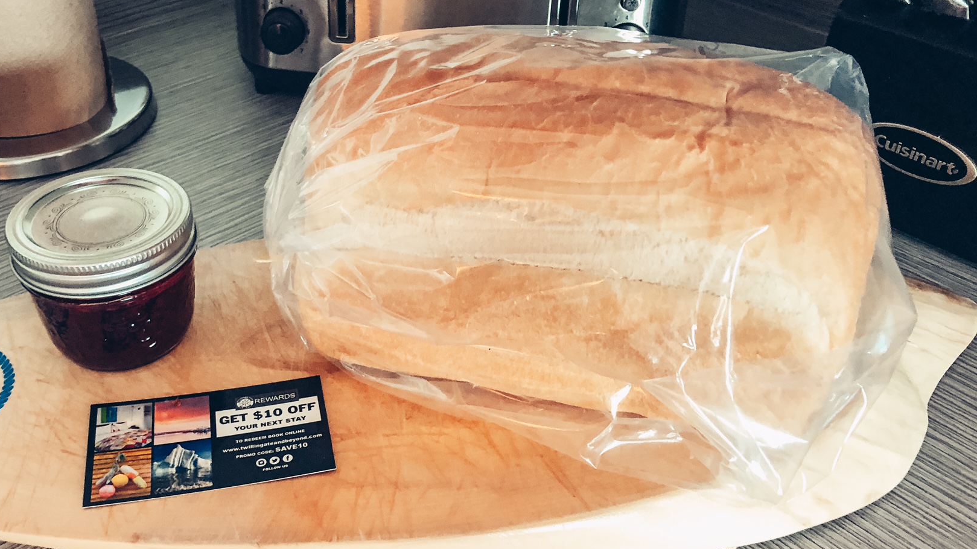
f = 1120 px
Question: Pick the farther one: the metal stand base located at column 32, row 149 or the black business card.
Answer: The metal stand base is more distant.

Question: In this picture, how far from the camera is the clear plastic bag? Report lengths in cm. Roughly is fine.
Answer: It's 39 centimeters away.

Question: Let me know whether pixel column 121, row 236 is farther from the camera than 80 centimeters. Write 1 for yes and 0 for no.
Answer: 0

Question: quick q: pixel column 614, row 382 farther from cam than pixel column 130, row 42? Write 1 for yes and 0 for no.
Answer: 0

